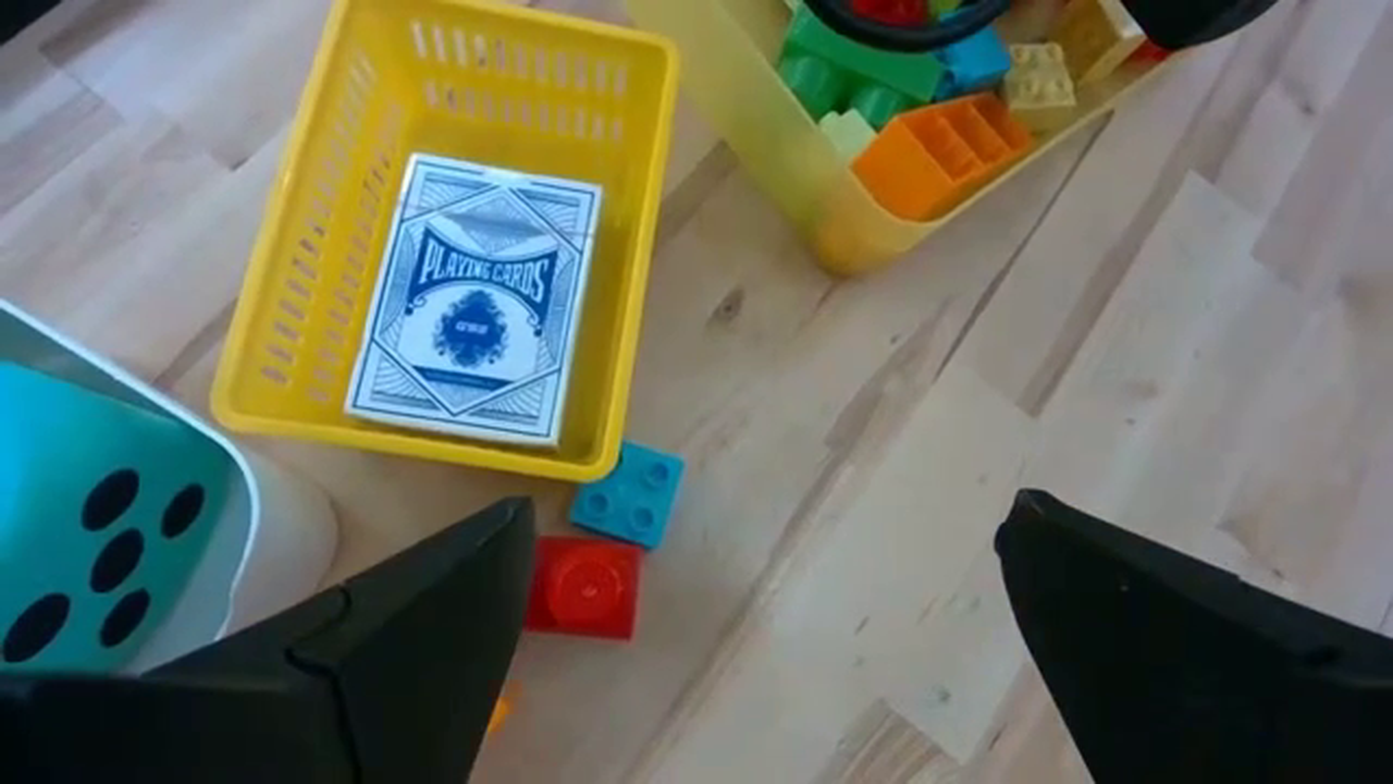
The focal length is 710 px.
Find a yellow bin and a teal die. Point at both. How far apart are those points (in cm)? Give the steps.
Yellow bin: pixel (490, 83), depth ≈ 25.8 cm
Teal die: pixel (114, 475), depth ≈ 17.6 cm
Offset in the image plane ≈ 15.3 cm
Depth offset = 25.8 - 17.6 = 8.2 cm
Distance = √(offset in the image plane² + depth offset²) = √(15.3² + 8.2²) = 17.4 cm
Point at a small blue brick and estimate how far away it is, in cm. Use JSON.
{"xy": [980, 68], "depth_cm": 28.1}
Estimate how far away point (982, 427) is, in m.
0.284
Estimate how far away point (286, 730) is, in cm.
5.3
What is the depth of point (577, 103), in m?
0.262
